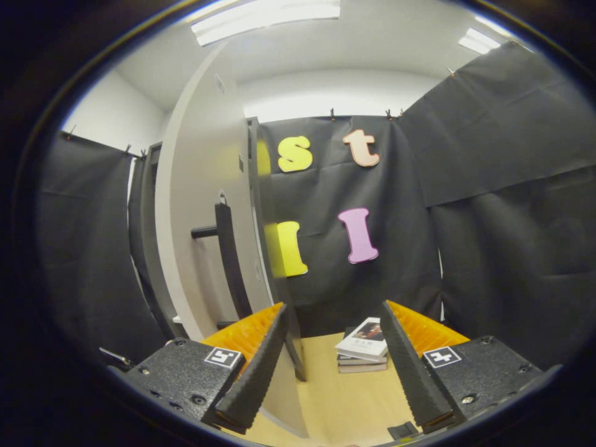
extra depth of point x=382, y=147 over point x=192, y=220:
0.81 meters
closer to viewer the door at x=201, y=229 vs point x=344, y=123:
the door at x=201, y=229
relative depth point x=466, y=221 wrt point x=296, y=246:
-0.31 meters
